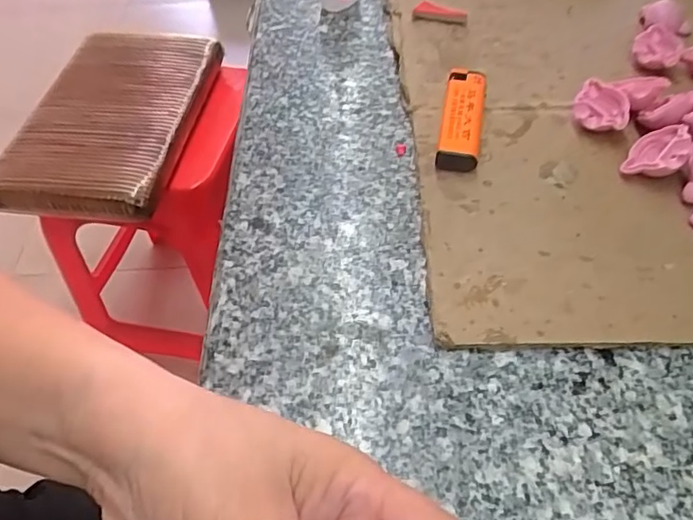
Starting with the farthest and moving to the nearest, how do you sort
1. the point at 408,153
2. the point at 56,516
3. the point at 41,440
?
1. the point at 56,516
2. the point at 408,153
3. the point at 41,440

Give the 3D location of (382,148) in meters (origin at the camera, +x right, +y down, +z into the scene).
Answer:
(0.022, -0.067, 0.331)

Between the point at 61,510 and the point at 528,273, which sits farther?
the point at 61,510

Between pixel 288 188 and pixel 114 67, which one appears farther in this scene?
pixel 114 67

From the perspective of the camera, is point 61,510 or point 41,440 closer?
point 41,440

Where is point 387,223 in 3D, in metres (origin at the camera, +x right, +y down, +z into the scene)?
(0.022, -0.020, 0.294)

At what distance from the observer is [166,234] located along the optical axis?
2.648ft

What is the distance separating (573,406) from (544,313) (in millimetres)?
42

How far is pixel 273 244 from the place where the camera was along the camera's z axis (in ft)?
0.939

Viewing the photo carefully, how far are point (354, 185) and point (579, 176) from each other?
0.125 metres

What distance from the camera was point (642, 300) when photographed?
0.252m

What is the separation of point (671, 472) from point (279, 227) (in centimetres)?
20.5

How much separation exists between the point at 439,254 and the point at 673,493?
13.6cm

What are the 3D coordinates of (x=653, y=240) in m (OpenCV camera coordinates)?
(0.152, -0.010, 0.273)

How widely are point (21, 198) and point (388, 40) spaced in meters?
0.511

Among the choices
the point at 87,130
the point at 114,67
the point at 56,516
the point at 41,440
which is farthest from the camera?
the point at 114,67

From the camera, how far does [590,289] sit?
258mm

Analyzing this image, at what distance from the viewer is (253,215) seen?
300 millimetres

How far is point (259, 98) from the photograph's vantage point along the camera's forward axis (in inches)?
14.37

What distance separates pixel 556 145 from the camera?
0.320 m

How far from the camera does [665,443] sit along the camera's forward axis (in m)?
0.218

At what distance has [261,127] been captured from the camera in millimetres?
348
